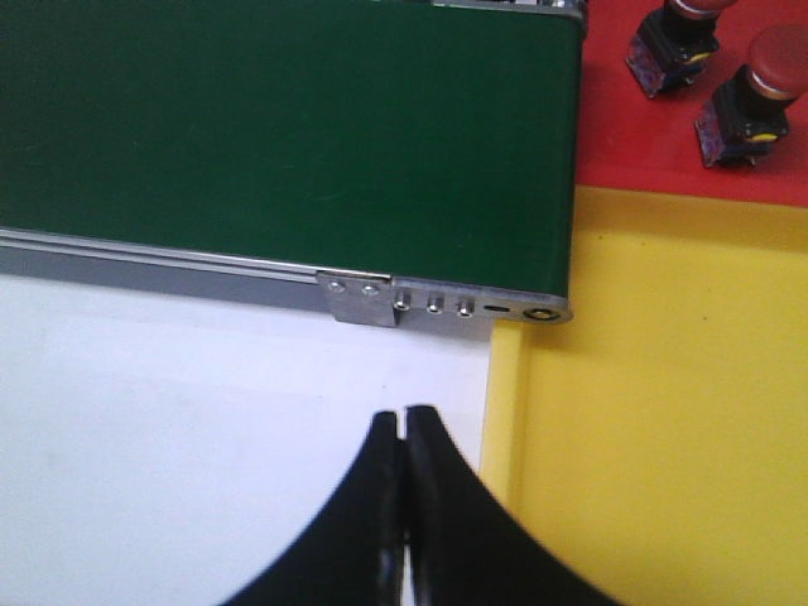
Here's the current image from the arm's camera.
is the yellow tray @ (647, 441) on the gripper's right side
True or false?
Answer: true
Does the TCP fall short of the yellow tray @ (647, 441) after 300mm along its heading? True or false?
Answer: false
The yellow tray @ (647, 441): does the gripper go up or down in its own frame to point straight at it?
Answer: down
